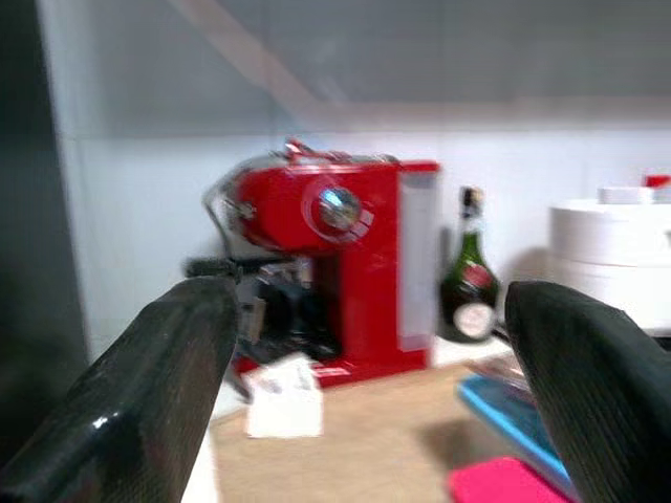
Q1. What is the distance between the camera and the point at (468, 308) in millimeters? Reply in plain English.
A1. About 648 mm.

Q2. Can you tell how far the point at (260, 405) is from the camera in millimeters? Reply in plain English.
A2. I'd estimate 443 mm.

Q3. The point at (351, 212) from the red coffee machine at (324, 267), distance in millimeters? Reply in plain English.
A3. That's roughly 91 mm.

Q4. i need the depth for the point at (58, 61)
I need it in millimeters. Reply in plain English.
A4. 585 mm.

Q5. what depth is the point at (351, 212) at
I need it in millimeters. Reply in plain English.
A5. Approximately 485 mm.

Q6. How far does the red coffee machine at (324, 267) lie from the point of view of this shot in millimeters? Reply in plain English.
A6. The camera is 540 mm from the red coffee machine at (324, 267).

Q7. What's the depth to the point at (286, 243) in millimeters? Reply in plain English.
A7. Depth: 479 mm.

